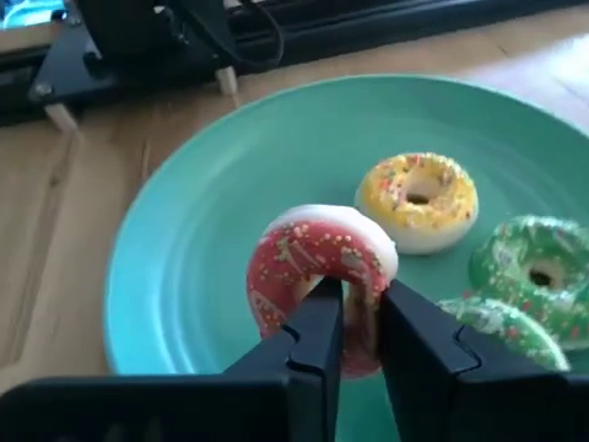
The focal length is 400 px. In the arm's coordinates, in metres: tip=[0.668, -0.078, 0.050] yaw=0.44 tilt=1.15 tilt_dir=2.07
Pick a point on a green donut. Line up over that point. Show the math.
Green donut: pixel (546, 276)
Spot straight below the gripper: (365, 291)
Offset right in the picture: about 0.061 m
Offset up in the picture: about 0.019 m
Picture right, in the arm's axes = (cos(yaw), sin(yaw)) = (cos(0.44), sin(0.44)) = (0.905, 0.426)
Picture up, in the arm's axes = (-sin(yaw), cos(yaw)) = (-0.426, 0.905)
Move = offset right * picture right + offset up * picture up = 0.061 * (0.905, 0.426) + 0.019 * (-0.426, 0.905) = (0.047, 0.043) m
New position = tip + move = (0.668, -0.078) + (0.047, 0.043) = (0.715, -0.035) m
Length of the move = sqrt(0.047^2 + 0.043^2) = 0.064 m
Lined up before the move (within 0.02 m)? 0.064 >= 0.02, so no
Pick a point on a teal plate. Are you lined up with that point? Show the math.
Teal plate: pixel (172, 246)
Spot straight below the gripper: (365, 291)
Offset right in the picture: about -0.076 m
Offset up in the picture: about 0.042 m
Picture right, in the arm's axes = (cos(yaw), sin(yaw)) = (cos(0.44), sin(0.44)) = (0.905, 0.426)
Picture up, in the arm's axes = (-sin(yaw), cos(yaw)) = (-0.426, 0.905)
Move = offset right * picture right + offset up * picture up = -0.076 * (0.905, 0.426) + 0.042 * (-0.426, 0.905) = (-0.087, 0.006) m
New position = tip + move = (0.668, -0.078) + (-0.087, 0.006) = (0.581, -0.072) m
Length of the move = sqrt((-0.087)^2 + 0.006^2) = 0.087 m
Lined up (within 0.02 m)? 0.087 >= 0.02, so no
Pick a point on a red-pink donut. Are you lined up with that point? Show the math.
Red-pink donut: pixel (293, 276)
Spot straight below the gripper: (365, 291)
Offset right in the picture: about -0.017 m
Offset up in the picture: about -0.003 m
Picture right, in the arm's axes = (cos(yaw), sin(yaw)) = (cos(0.44), sin(0.44)) = (0.905, 0.426)
Picture up, in the arm's axes = (-sin(yaw), cos(yaw)) = (-0.426, 0.905)
Move = offset right * picture right + offset up * picture up = -0.017 * (0.905, 0.426) + (-0.003) * (-0.426, 0.905) = (-0.014, -0.010) m
New position = tip + move = (0.668, -0.078) + (-0.014, -0.010) = (0.654, -0.088) m
Length of the move = sqrt((-0.014)^2 + (-0.010)^2) = 0.017 m
Lined up (within 0.02 m)? 0.017 < 0.02, so yes
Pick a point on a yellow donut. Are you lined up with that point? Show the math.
Yellow donut: pixel (419, 201)
Spot straight below the gripper: (365, 291)
Offset right in the picture: about 0.024 m
Offset up in the picture: about 0.055 m
Picture right, in the arm's axes = (cos(yaw), sin(yaw)) = (cos(0.44), sin(0.44)) = (0.905, 0.426)
Picture up, in the arm's axes = (-sin(yaw), cos(yaw)) = (-0.426, 0.905)
Move = offset right * picture right + offset up * picture up = 0.024 * (0.905, 0.426) + 0.055 * (-0.426, 0.905) = (-0.002, 0.060) m
New position = tip + move = (0.668, -0.078) + (-0.002, 0.060) = (0.666, -0.018) m
Length of the move = sqrt((-0.002)^2 + 0.060^2) = 0.060 m
Lined up (within 0.02 m)? 0.060 >= 0.02, so no
